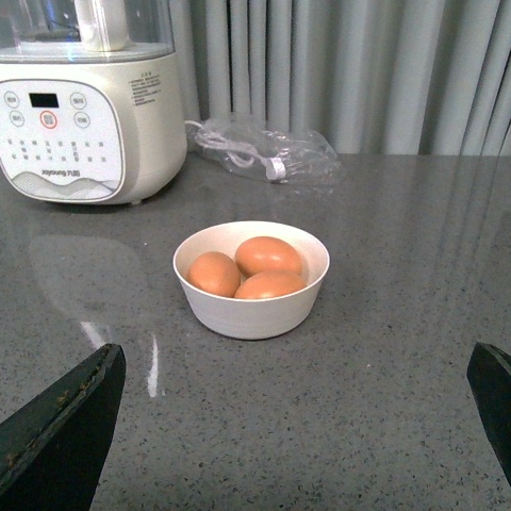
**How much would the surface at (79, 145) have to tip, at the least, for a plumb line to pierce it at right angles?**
89 deg

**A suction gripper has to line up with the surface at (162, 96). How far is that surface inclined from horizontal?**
89 deg

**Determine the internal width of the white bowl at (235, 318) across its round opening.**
109 mm

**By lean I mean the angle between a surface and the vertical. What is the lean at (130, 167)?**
5 deg

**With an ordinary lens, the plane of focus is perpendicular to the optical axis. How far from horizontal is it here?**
60 deg

